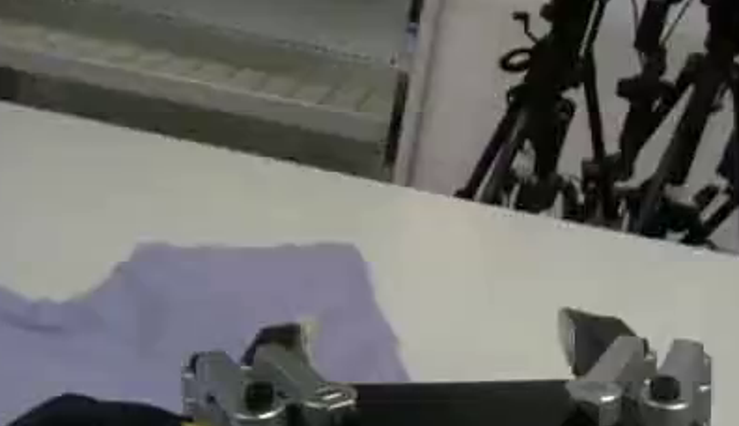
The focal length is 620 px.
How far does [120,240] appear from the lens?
1.415 feet

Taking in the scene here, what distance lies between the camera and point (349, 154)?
4.328 ft

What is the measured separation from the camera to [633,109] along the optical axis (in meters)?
0.997

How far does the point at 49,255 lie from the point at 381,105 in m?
0.704

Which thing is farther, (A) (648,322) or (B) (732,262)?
(B) (732,262)

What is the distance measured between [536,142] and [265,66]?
0.516m

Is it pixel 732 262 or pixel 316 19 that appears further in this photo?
pixel 316 19

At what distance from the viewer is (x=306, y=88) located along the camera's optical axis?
107.4cm

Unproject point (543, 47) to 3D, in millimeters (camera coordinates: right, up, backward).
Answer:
(291, 274, -999)

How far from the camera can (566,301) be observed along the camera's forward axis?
17.30 inches

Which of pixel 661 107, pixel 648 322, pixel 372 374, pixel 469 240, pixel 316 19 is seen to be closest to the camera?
pixel 372 374

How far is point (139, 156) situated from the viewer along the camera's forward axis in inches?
21.97

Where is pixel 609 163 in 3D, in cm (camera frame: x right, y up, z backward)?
(41.1, 8.4, -102.3)

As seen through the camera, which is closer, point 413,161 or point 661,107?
point 661,107

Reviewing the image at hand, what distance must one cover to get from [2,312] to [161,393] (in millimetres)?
109

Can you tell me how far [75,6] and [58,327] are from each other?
1.163m

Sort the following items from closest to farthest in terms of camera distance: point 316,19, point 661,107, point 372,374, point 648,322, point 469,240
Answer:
1. point 372,374
2. point 648,322
3. point 469,240
4. point 661,107
5. point 316,19

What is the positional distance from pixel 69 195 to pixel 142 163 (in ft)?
0.263

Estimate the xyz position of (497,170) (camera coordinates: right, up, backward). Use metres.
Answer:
(0.219, 0.072, -1.039)

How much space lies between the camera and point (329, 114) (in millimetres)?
964

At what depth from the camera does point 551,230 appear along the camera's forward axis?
1.782 feet

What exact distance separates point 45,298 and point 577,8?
87.2cm

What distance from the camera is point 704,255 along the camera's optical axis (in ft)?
1.789
